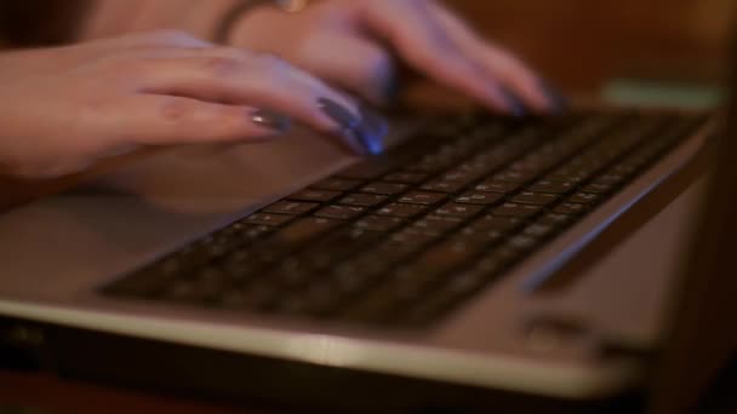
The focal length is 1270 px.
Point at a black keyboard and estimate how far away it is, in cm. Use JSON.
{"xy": [417, 219], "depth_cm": 43.4}
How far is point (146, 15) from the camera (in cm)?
61.2
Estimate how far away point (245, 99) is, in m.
0.477
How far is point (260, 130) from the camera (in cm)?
46.2
